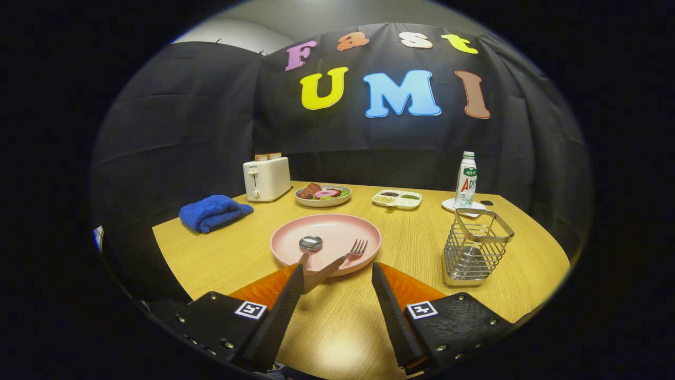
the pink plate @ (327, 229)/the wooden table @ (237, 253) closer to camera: wooden table
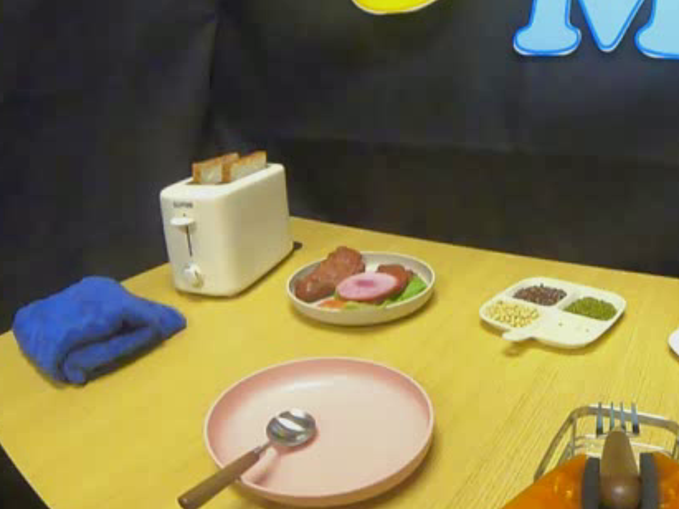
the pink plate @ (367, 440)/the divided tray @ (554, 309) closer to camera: pink plate
